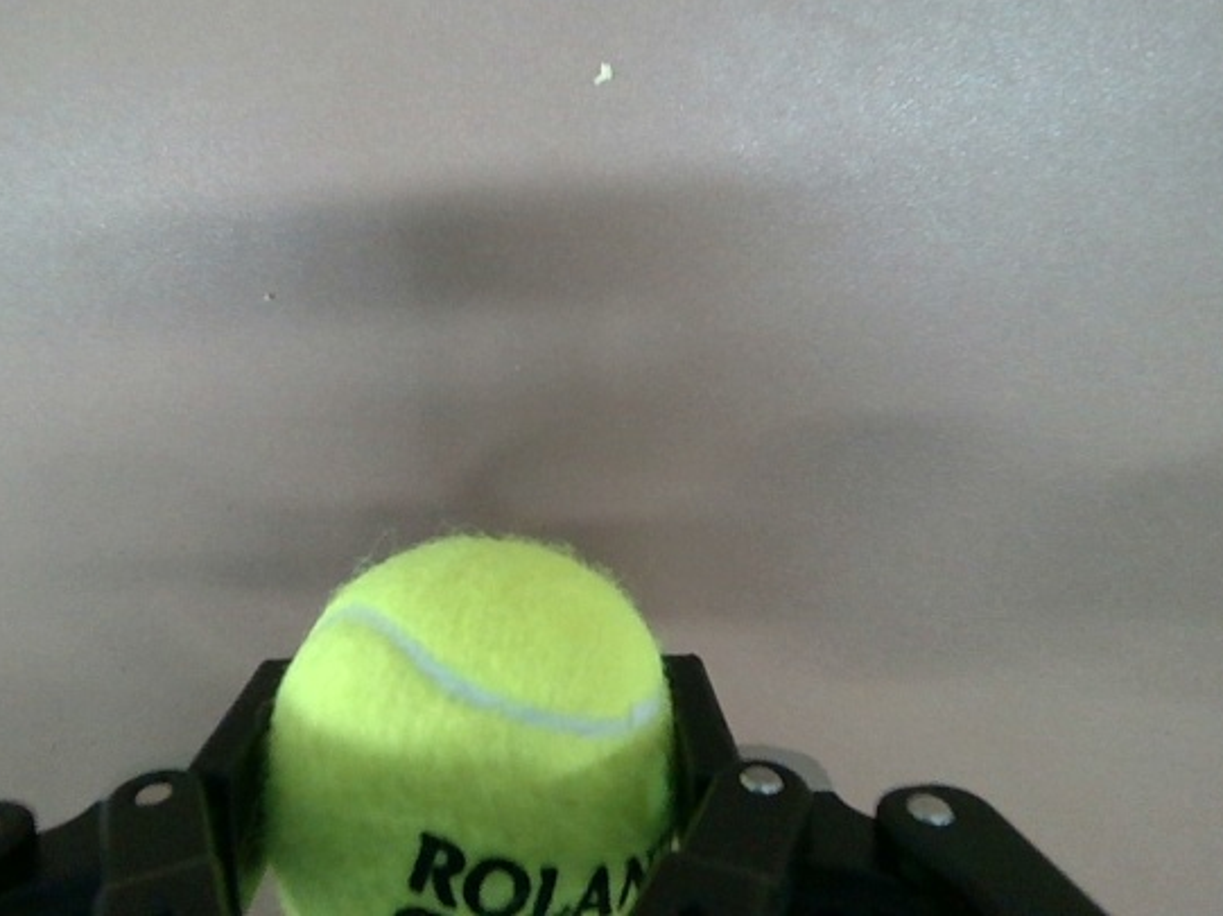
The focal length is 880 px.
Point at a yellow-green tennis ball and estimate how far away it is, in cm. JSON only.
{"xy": [471, 736], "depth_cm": 11.3}
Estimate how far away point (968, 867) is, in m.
0.094
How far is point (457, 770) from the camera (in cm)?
11.1
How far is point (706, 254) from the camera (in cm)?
21.3
